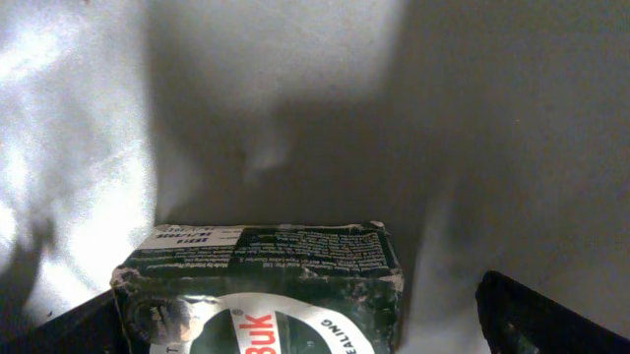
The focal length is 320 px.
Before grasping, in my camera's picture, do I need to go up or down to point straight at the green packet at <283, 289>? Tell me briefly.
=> Nudge it up.
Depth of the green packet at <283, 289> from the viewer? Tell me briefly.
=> About 65 mm from the camera.
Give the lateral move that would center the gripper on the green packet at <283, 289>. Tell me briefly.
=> For the green packet at <283, 289>: 6 mm left.
